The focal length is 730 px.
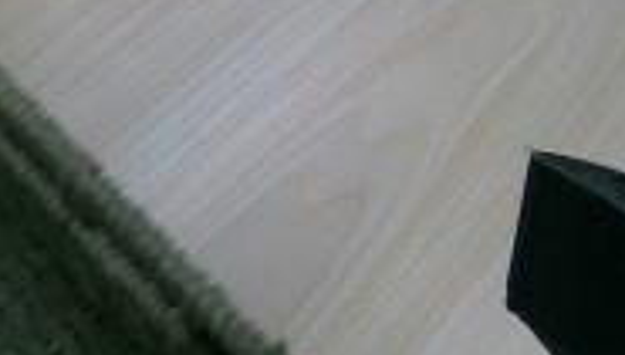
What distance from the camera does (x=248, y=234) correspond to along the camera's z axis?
0.259 m

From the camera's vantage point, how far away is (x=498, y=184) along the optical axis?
28.7 cm

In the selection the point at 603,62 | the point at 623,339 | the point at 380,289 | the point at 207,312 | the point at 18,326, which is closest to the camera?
the point at 623,339

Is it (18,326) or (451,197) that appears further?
(451,197)

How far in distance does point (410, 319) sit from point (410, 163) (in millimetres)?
59

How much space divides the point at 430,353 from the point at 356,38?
12.7 cm

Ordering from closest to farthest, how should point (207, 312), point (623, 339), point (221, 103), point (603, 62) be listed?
point (623, 339), point (207, 312), point (221, 103), point (603, 62)

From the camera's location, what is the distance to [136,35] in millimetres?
288

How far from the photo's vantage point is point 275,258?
10.12 inches

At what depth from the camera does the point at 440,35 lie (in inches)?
12.37

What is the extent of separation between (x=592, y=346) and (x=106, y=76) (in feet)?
0.736

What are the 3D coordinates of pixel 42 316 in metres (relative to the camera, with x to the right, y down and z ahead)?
(-0.087, 0.045, 0.226)

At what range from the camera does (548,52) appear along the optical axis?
1.047ft

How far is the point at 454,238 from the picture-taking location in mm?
274

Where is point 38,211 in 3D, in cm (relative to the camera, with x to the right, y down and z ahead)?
(-7.6, 1.0, 19.5)

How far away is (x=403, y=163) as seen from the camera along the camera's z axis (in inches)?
11.16

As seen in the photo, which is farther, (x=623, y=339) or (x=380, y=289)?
(x=380, y=289)

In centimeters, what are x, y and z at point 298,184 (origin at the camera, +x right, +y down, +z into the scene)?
(-0.6, 0.2, 27.2)

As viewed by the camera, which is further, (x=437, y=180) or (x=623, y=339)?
(x=437, y=180)

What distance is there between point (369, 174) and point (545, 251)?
0.181m

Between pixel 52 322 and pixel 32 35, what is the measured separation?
4.76 inches

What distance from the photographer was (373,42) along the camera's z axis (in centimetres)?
30.7
